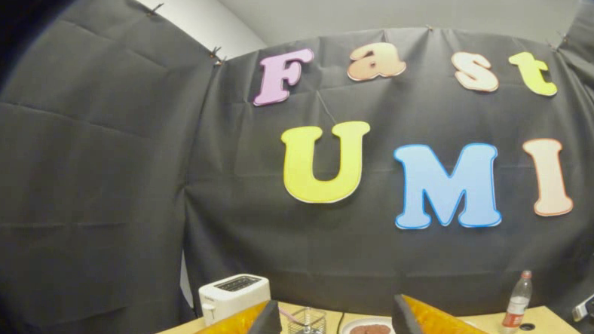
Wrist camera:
The actual distance between the spot at pixel x=476, y=220 and the spot at pixel x=199, y=301 is close to 131.1 cm.
The straight-line distance between the spot at pixel x=531, y=168 and the spot at pixel x=213, y=112 is 150.9 cm.
For the spot at pixel x=213, y=112 versus the spot at pixel x=230, y=44, closer to the camera is the spot at pixel x=213, y=112.
The spot at pixel x=476, y=220 appears at a camera distance of 62.0 cm.
Comparing the spot at pixel x=173, y=233 and the spot at pixel x=447, y=169, the more distant object is the spot at pixel x=173, y=233.
